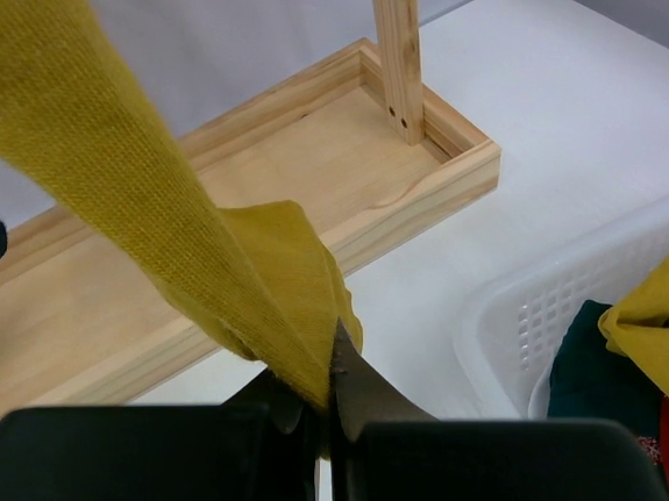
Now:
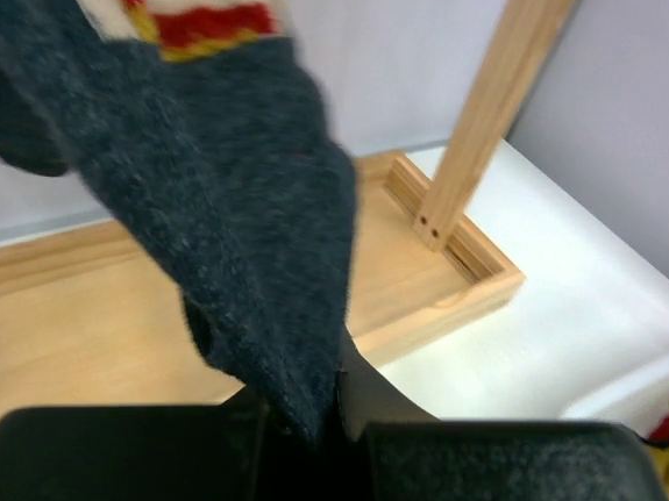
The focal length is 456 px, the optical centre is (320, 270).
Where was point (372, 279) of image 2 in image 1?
[336, 191]
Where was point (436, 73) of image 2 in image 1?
out of view
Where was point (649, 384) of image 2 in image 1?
[612, 253]
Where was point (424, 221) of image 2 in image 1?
[392, 112]
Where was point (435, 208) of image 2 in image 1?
[394, 95]
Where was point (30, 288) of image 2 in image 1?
[43, 262]
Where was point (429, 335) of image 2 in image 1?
[383, 239]
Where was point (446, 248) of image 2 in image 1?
[425, 136]
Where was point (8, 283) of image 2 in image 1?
[23, 260]
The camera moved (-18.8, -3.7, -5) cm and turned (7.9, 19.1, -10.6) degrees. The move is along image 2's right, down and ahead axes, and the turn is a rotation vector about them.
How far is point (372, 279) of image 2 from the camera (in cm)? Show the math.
In image 1: (336, 191)
Lens distortion: small
Without the rotation = (336, 191) rotated by (-7.9, -19.1, 10.6) degrees = (190, 243)
Parallax in x = 190 - 372 = -182 px
Pixels from centre = 190 - 320 = -130 px
Depth = (focal length * move right - pixels from centre * move ahead) / parallax = (456 * (-18.8) - (-130) * (-5)) / (-182) = (-8572.8 - 650) / (-182) = -9222.8 / (-182) = 50.7 cm
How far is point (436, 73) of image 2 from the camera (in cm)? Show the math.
In image 1: out of view, so can't triangulate
Estimated depth: about 64.6 cm
